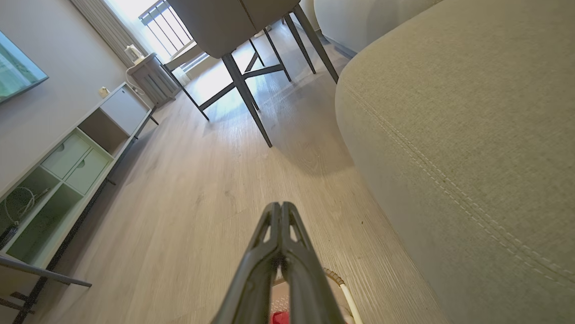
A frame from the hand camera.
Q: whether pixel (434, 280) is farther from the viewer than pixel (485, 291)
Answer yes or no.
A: yes
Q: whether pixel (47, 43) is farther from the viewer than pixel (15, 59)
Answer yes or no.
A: yes
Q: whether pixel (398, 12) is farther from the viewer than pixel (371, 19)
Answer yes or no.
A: no
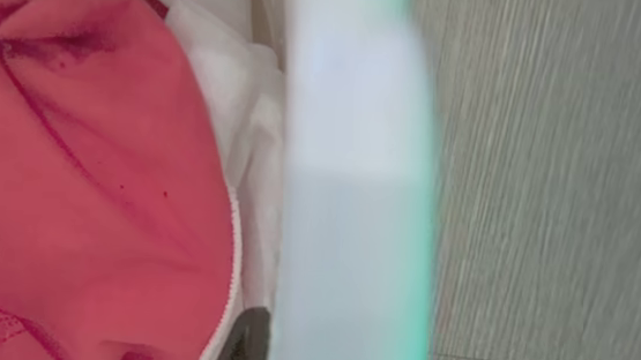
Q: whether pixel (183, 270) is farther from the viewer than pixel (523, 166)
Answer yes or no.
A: no
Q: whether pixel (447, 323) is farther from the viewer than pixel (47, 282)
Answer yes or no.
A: yes
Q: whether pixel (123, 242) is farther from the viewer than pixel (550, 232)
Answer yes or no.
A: no
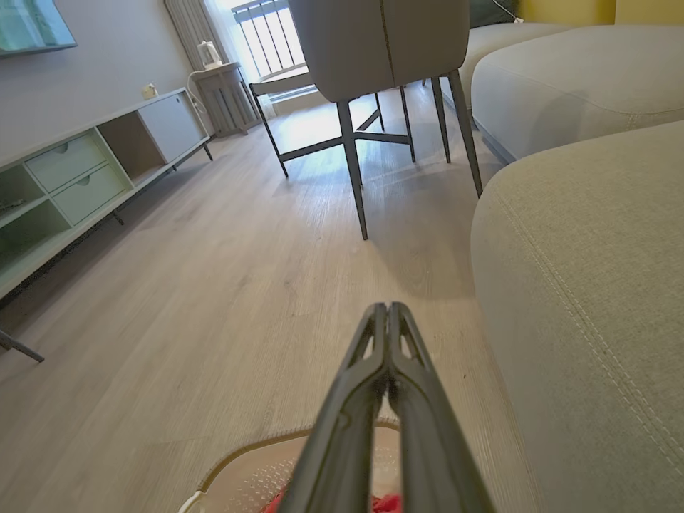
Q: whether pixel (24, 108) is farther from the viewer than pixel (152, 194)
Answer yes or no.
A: no
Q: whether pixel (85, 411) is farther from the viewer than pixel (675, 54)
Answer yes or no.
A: yes
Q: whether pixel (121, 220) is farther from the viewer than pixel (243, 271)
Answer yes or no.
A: yes
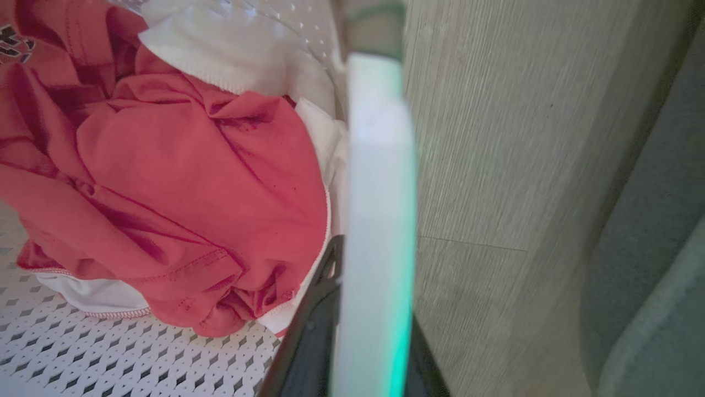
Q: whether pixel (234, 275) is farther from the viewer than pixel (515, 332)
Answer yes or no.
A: no
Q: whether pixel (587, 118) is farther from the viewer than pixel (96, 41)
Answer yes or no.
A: yes
